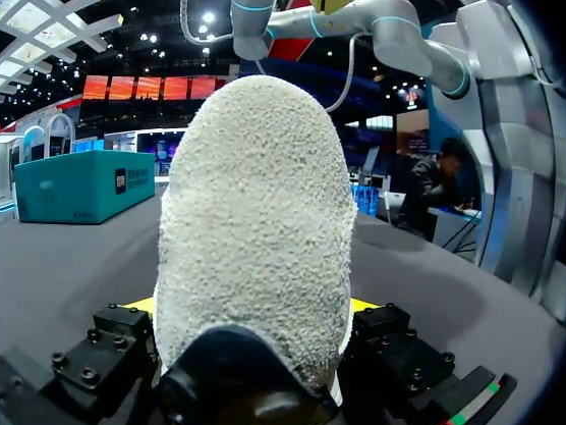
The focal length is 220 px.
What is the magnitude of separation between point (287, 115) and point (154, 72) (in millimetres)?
6345

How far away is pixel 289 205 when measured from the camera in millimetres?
62

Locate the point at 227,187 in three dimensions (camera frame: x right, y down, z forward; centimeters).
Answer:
(-1.6, -0.7, 6.1)

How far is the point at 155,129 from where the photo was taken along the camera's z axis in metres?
4.585

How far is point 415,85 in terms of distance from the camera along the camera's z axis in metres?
3.379

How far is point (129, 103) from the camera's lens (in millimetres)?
4068

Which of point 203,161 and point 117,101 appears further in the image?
point 117,101

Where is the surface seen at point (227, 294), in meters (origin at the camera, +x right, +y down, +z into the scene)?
(-0.015, 0.023, 0.057)

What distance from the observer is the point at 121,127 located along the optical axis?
163.24 inches

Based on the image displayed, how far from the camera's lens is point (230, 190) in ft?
0.198

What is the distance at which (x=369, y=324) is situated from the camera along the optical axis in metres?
0.066

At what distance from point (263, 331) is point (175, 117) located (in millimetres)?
5995

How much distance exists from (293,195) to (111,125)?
6362 mm

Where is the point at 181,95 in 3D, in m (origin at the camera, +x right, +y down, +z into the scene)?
(-2.585, -3.141, 4.636)

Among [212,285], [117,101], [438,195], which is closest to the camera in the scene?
[212,285]

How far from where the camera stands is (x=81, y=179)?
25.8cm

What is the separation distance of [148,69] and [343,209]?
21.113ft

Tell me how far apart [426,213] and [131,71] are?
21.945 ft

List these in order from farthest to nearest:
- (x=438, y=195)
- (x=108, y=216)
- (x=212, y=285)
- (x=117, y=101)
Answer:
(x=117, y=101) → (x=438, y=195) → (x=108, y=216) → (x=212, y=285)

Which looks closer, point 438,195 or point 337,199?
point 337,199

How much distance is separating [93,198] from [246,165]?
0.390 meters

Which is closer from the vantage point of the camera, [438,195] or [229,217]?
[229,217]

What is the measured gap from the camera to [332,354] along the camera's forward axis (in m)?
0.062
